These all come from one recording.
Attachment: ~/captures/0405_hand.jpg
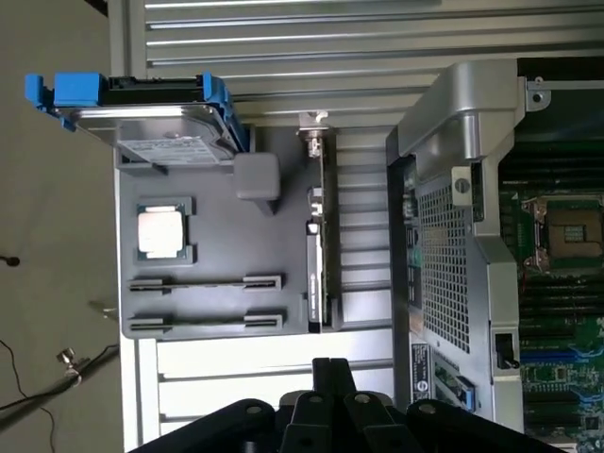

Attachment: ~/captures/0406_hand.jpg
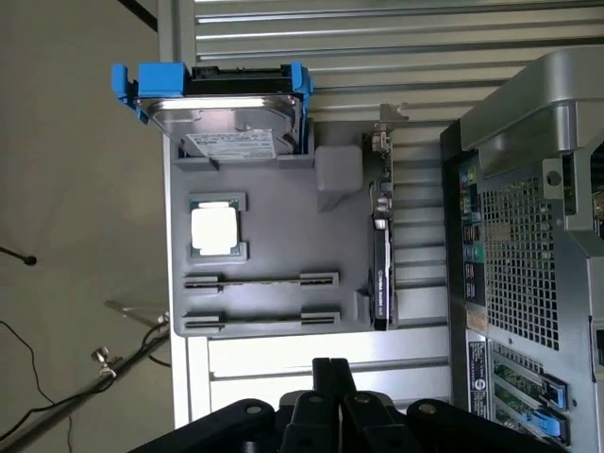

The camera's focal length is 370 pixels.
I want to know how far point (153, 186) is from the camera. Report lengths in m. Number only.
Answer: 1.249
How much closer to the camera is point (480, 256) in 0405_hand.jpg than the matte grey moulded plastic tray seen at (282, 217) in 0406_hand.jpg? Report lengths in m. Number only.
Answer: 0.149
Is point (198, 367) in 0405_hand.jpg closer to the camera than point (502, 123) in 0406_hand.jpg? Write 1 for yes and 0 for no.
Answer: 0
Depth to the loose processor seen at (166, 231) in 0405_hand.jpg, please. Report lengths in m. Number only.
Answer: 0.354
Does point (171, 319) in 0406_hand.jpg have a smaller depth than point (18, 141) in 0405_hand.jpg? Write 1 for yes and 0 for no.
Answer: 1
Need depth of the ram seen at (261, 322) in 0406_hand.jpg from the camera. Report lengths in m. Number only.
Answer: 0.346
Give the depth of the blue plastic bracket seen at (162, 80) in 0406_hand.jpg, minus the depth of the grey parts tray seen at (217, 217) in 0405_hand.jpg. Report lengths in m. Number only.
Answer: -0.157
